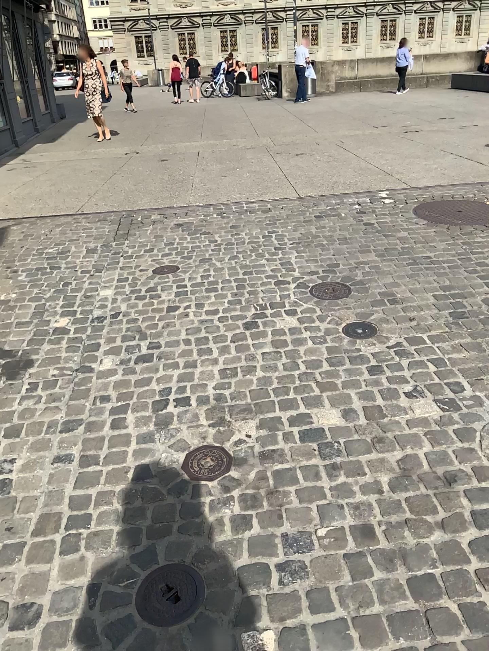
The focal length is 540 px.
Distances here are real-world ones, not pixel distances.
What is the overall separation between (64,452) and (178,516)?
0.62 metres

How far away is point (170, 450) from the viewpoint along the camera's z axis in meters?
2.20

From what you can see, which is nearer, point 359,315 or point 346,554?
point 346,554

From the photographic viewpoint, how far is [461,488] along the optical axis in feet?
6.26

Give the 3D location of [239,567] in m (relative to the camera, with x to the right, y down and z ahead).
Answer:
(-0.01, 0.78, 1.69)

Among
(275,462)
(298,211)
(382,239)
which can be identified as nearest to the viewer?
(275,462)

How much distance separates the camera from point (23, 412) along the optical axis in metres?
2.47

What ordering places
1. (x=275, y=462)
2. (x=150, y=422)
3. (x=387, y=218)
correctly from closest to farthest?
(x=275, y=462) < (x=150, y=422) < (x=387, y=218)

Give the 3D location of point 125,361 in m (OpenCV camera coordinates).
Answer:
(-0.61, 0.22, 2.81)

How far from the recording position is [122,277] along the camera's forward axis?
376 cm

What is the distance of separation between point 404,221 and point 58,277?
2.68m

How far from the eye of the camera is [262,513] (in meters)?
1.87

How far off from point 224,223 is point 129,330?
184 centimetres

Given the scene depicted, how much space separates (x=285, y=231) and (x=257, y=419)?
233 centimetres

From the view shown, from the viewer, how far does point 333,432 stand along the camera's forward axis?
222cm

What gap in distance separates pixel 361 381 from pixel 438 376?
0.35 m

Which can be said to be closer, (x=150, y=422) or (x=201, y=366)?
(x=150, y=422)

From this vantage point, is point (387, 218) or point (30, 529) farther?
point (387, 218)

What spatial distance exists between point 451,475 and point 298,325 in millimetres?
1261

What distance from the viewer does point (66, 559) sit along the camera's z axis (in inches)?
69.7

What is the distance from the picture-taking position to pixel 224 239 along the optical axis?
4.31 metres

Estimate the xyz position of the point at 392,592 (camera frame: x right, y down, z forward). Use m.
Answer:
(0.43, 0.80, 1.58)

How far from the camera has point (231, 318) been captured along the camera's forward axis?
3.14 metres
